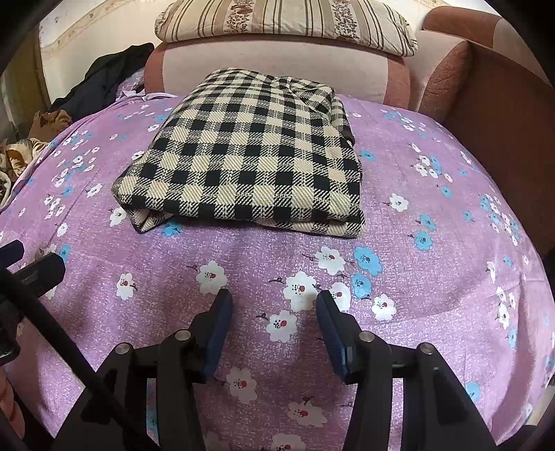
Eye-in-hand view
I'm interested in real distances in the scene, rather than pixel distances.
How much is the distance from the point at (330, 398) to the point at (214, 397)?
It comes to 6.6 cm.
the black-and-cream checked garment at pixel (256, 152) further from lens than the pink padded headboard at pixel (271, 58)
no
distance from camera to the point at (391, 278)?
It's about 14.5 cm away.
